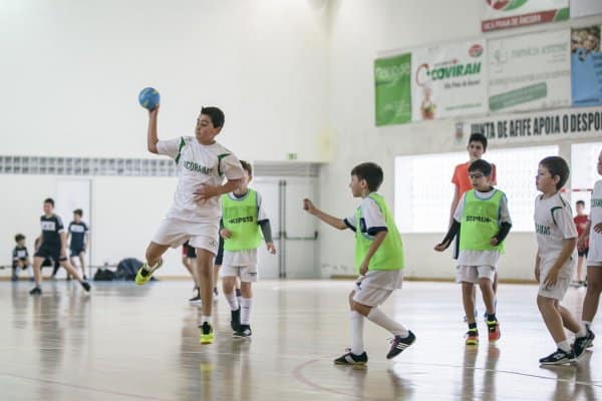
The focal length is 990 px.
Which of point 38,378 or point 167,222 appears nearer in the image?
point 38,378

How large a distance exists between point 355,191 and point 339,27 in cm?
2390

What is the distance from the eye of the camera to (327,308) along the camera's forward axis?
50.1ft

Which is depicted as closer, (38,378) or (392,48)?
(38,378)

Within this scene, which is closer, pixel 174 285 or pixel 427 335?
pixel 427 335

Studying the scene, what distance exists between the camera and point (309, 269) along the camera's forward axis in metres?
32.3

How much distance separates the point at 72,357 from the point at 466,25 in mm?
21209

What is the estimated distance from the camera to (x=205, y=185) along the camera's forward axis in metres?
9.05

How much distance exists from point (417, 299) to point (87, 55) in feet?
49.5

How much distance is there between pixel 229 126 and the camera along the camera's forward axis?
30.3 metres

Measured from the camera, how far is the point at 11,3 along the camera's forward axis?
28234mm

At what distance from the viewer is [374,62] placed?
29.7 m

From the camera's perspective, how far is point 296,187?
31922 millimetres

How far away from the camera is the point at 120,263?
2873cm

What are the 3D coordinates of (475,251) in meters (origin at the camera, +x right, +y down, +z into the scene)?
(1.72, 0.50, 9.76)

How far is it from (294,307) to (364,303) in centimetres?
788

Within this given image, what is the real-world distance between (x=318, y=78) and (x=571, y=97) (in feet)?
30.7

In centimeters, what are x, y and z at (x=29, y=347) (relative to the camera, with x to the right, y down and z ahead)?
(-238, 129, 868)

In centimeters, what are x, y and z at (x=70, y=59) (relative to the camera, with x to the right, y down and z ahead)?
(-667, -408, 2867)

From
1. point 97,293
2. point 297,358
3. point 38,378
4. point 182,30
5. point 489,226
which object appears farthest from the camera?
point 182,30

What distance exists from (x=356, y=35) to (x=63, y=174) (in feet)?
32.1

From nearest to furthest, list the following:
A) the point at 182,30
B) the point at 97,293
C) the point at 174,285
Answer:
the point at 97,293, the point at 174,285, the point at 182,30

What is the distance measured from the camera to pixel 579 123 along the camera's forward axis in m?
24.5
